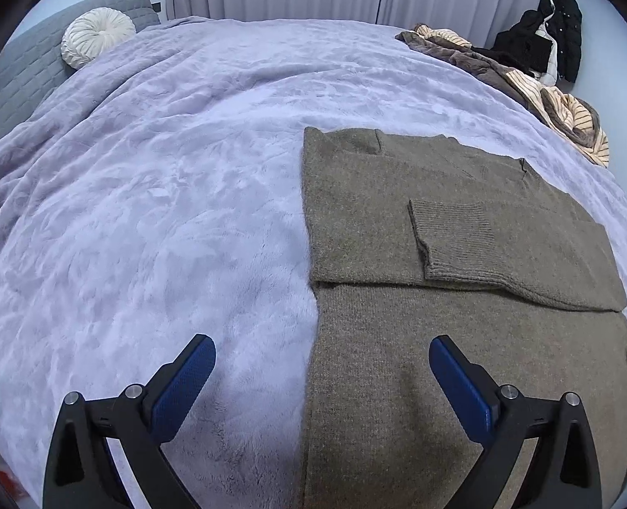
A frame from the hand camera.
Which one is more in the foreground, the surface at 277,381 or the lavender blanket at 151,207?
The surface at 277,381
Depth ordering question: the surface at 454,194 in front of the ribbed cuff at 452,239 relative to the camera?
No
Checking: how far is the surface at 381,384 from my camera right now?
12.4 centimetres
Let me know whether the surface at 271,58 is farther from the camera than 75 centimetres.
No
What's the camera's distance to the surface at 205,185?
22.1 centimetres
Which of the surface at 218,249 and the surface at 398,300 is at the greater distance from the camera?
The surface at 218,249
